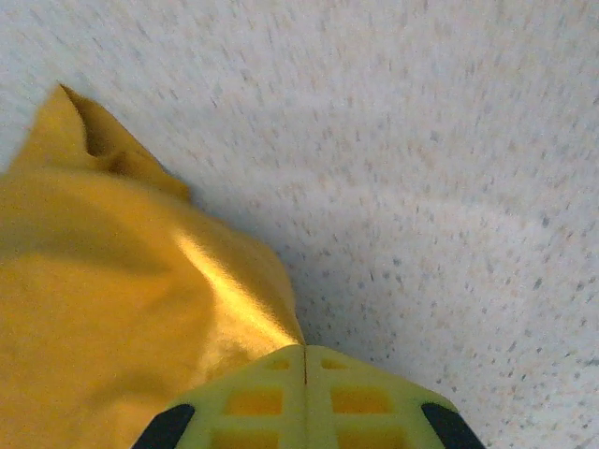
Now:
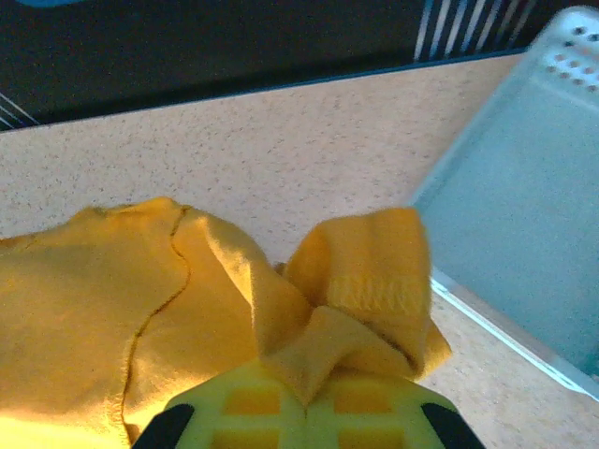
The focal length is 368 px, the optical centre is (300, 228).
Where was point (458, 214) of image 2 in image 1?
out of view
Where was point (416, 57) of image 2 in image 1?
out of view
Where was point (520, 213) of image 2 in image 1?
out of view
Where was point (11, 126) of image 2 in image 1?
out of view
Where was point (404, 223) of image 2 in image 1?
moved
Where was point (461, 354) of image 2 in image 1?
out of view
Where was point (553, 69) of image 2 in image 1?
out of view
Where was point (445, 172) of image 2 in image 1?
out of view
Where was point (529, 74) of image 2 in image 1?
out of view
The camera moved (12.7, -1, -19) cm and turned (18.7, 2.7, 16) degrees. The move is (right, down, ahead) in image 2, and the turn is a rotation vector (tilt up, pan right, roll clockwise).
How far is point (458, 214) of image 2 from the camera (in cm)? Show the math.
In image 1: out of view, so can't triangulate
Depth by eye ≈ 36.7 cm
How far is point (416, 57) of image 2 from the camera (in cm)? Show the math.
In image 1: out of view, so can't triangulate
Depth by eye ≈ 43.7 cm
